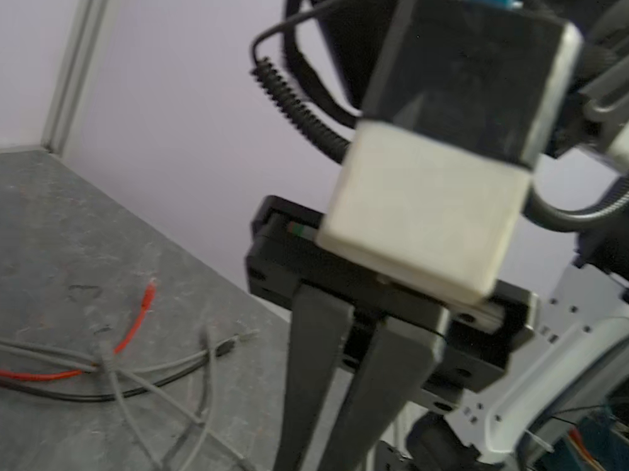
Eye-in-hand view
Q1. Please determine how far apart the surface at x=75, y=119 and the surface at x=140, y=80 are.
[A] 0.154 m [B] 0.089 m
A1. [A] 0.154 m

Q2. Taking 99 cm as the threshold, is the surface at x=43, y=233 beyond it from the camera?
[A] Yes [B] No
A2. [B] No

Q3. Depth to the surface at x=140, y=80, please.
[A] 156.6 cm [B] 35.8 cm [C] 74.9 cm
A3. [C] 74.9 cm

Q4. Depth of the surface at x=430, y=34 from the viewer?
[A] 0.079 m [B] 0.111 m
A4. [A] 0.079 m

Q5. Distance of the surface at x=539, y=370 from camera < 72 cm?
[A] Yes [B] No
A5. [A] Yes

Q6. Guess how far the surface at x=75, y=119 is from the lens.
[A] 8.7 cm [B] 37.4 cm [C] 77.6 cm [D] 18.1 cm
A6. [C] 77.6 cm

